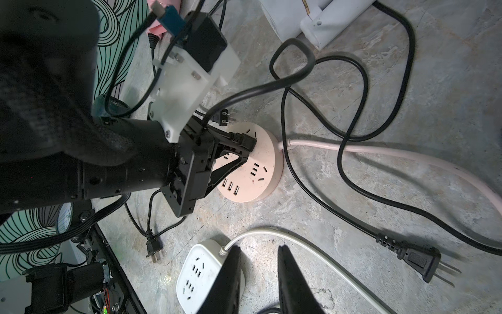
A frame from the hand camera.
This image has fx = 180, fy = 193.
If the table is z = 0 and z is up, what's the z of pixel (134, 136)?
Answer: Approx. 6.8 inches
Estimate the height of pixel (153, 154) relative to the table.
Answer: Approx. 6.3 inches
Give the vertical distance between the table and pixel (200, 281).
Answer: Approx. 1.2 inches
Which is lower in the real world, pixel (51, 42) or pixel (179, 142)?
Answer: Pixel (179, 142)
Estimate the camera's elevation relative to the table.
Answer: Approx. 9.4 inches
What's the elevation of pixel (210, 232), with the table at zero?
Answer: Approx. 0.0 inches
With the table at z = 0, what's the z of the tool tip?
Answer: Approx. 5.9 inches
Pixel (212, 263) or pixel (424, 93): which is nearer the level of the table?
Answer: Pixel (424, 93)
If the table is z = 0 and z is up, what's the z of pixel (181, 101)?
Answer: Approx. 6.0 inches
